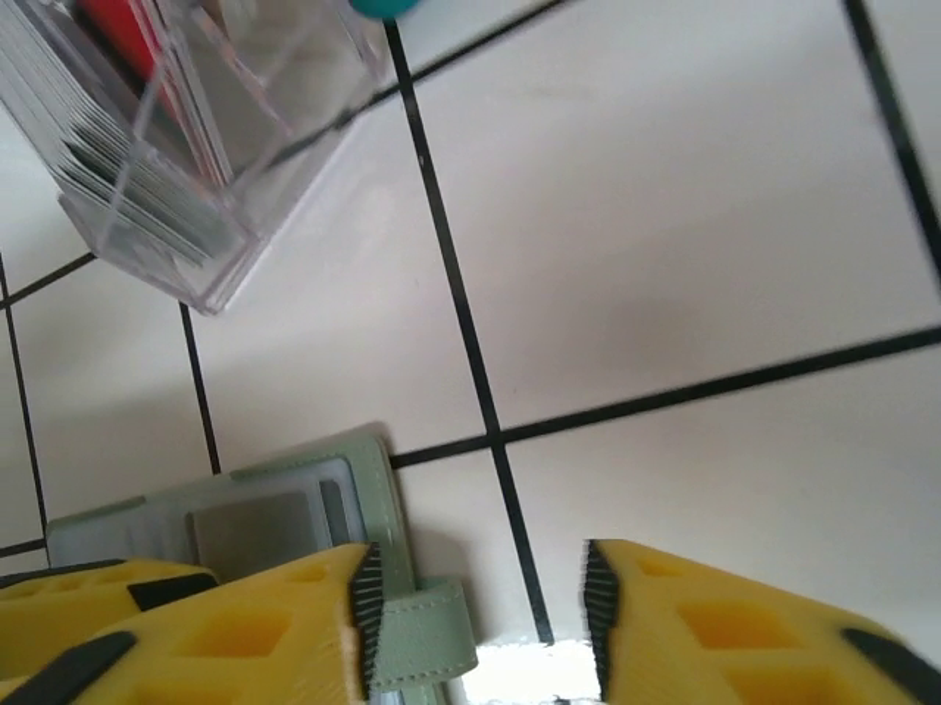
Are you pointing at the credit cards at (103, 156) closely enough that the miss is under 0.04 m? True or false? False
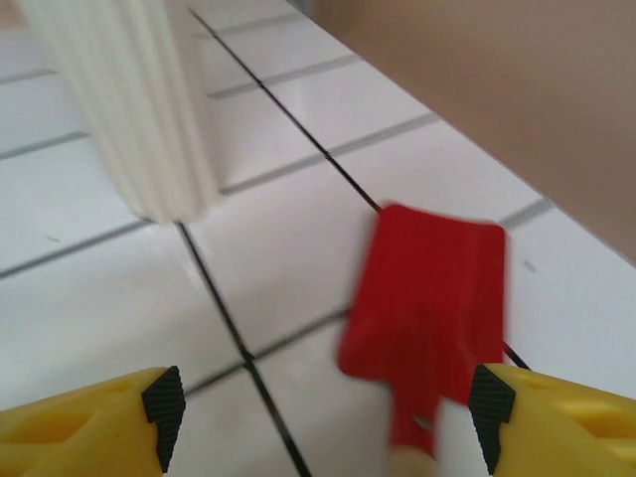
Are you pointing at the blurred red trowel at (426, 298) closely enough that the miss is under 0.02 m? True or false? False
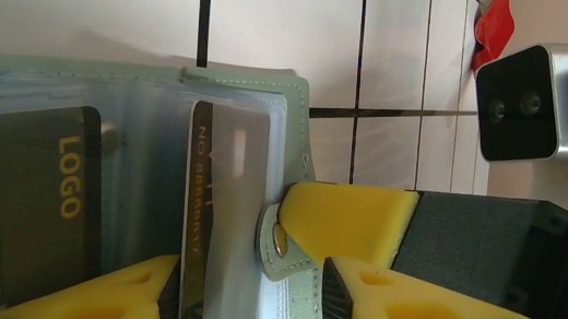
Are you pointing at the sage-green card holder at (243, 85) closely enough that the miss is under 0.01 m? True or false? False
